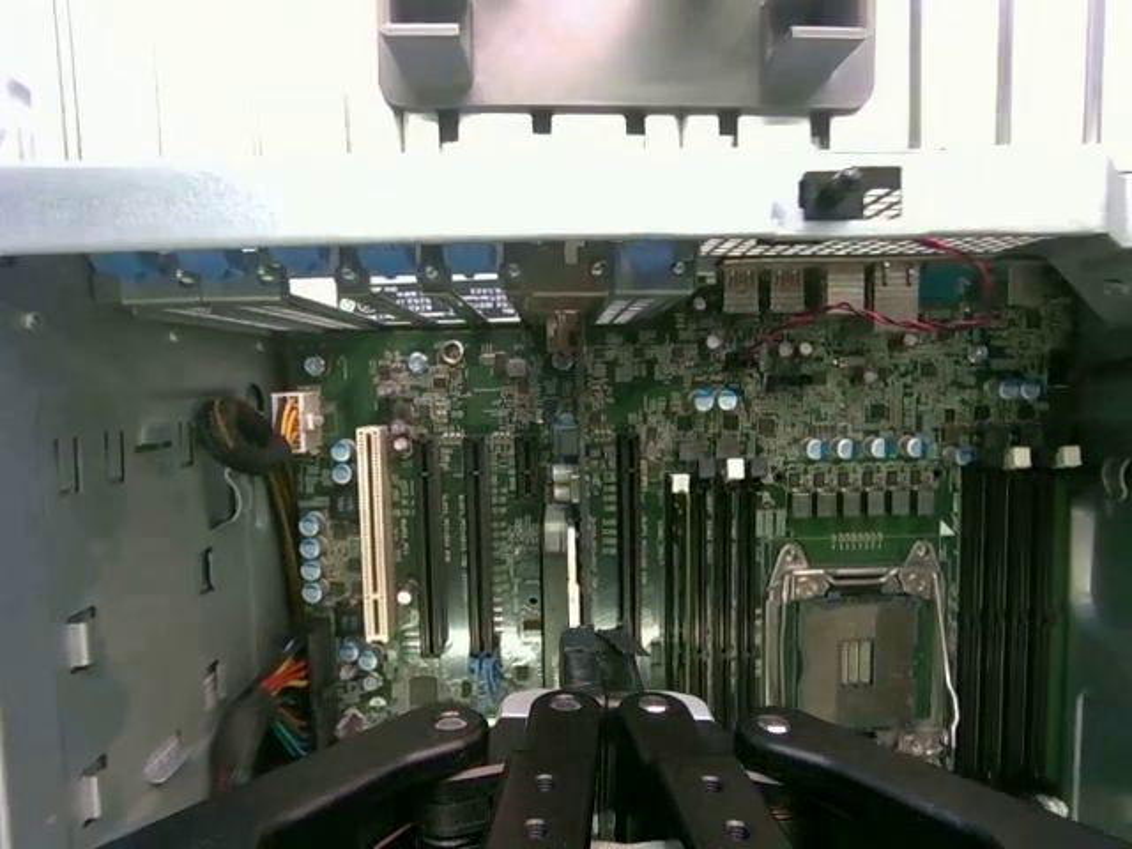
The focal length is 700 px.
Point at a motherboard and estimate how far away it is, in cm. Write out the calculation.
Location: (726, 485)
Opposite edges: (299, 493), (962, 511)
Size in pixels = sqrt((962 - 299)**2 + (511 - 493)**2) = 663 px
Physical size ~ 27.4 cm
Distance = focal length * physical size / size in pixels = 700 * 27.4 / 663 = 28.9 cm
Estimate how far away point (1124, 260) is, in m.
0.208
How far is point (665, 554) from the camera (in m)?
0.288
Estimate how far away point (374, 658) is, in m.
0.282
